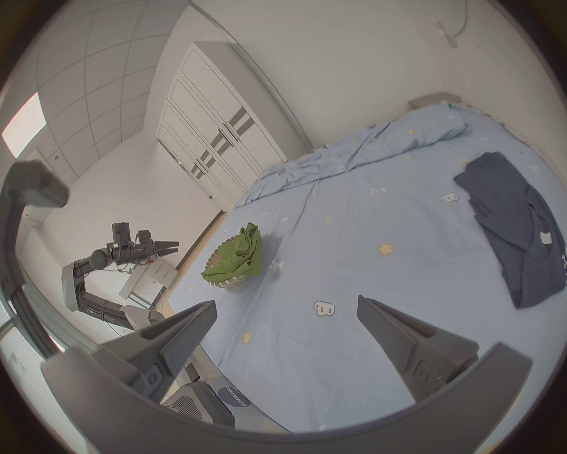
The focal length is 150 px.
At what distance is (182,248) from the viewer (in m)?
2.85

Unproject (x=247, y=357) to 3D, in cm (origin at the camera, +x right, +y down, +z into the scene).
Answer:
(-9.0, 33.2, 31.3)

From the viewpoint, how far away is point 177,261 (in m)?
2.83

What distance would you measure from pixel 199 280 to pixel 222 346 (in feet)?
1.63

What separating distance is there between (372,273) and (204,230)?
3.67 meters

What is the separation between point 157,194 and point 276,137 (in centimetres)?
271.5

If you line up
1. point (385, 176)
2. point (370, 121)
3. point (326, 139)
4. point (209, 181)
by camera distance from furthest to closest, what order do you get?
point (209, 181), point (326, 139), point (370, 121), point (385, 176)

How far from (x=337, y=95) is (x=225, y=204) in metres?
2.17

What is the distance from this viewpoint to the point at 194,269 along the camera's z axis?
94.2 centimetres

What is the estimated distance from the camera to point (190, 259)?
10.119ft

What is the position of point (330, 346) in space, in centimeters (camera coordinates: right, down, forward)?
(9.3, 23.1, 24.3)

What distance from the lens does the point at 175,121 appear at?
4.761ft

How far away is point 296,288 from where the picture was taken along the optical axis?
397 millimetres

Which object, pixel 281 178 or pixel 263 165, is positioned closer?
pixel 281 178

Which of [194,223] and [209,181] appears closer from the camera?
[209,181]

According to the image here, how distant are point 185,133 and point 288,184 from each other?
1.69 meters

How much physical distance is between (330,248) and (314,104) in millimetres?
1609

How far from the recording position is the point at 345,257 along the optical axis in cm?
37.5

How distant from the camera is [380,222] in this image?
37.4 centimetres

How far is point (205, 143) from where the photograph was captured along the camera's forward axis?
5.216ft

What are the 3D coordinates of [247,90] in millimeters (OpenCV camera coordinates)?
(-322, -1274, 1106)

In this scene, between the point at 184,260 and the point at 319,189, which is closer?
the point at 319,189

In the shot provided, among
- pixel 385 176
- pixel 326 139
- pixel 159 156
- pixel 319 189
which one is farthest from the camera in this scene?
pixel 159 156
